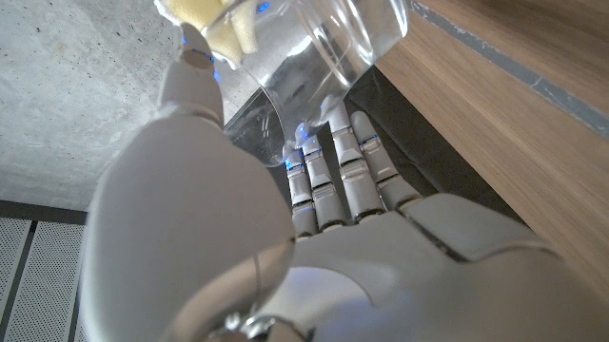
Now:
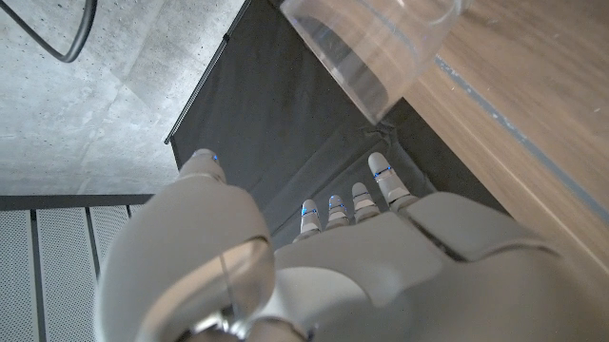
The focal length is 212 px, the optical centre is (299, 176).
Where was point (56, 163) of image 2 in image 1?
[73, 177]
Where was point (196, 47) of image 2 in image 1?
[235, 86]
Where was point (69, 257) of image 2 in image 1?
[53, 281]
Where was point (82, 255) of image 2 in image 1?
[67, 280]
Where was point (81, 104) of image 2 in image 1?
[113, 123]
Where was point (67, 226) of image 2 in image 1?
[62, 244]
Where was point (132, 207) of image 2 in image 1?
hidden
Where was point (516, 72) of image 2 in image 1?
out of view
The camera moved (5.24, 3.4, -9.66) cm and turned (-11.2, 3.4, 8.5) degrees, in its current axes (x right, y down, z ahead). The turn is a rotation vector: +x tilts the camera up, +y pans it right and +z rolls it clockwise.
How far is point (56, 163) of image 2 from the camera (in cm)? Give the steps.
Same point in image 1: (73, 177)
Lens distortion: small
With the camera's turn undone = (73, 177) rotated by (11.2, -3.4, -8.5) degrees = (43, 171)
Parallax in x = 43 − 56 = -13 px
Pixels from centre = 43 − 299 = -256 px
Depth = (focal length × move right − pixels from centre × move ahead) ÷ parallax = (212 × 5.24 − (-256) × (-9.66)) ÷ (-13) = (1110.88 − 2472.96) ÷ (-13) = -1362.08 ÷ (-13) = 104.8 cm
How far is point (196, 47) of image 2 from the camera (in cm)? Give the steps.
Same point in image 1: (235, 86)
Lens distortion: small, but non-square pixels can throw off triangulation
Depth by eye ≈ 92.4 cm
